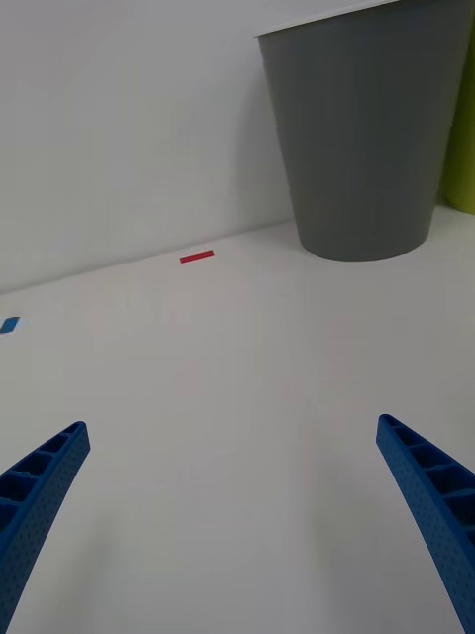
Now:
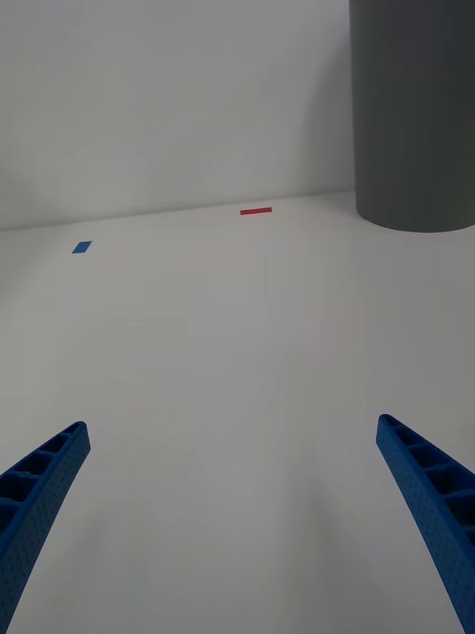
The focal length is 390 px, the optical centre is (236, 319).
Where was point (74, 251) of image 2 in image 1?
[2, 330]
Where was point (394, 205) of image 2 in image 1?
[337, 236]
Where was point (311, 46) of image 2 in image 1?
[226, 84]
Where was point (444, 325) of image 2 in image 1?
[414, 369]
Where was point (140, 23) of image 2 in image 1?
[39, 78]
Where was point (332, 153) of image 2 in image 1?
[265, 186]
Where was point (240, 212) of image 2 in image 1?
[181, 259]
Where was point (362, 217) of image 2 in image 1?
[307, 250]
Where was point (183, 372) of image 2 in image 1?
[137, 480]
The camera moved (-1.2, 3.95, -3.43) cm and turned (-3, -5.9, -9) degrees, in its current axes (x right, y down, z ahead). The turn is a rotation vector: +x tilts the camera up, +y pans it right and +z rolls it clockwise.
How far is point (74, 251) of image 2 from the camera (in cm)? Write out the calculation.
Same point in image 1: (2, 330)
Lens distortion: small
Without the rotation = (2, 330) rotated by (3, 5.9, 9) degrees = (56, 278)
Shift in y = 278 − 251 = 27 px
Pixels from centre = 278 − 319 = -41 px
Depth = (focal length × move down − pixels from centre × move ahead) / shift = (390 × 3.95 − (-41) × (-3.43)) / 27 = (1540.5 − 140.63) / 27 = 1399.87 / 27 = 51.8 cm
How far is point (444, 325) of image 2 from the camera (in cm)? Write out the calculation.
Same point in image 1: (414, 369)
Lens distortion: small
Without the rotation = (414, 369) rotated by (3, 5.9, 9) degrees = (454, 382)
Shift in y = 382 − 325 = 57 px
Pixels from centre = 382 − 319 = 63 px
Depth = (focal length × move down − pixels from centre × move ahead) / shift = (390 × 3.95 − 63 × (-3.43)) / 57 = (1540.5 − (-216.09)) / 57 = 1756.59 / 57 = 30.8 cm
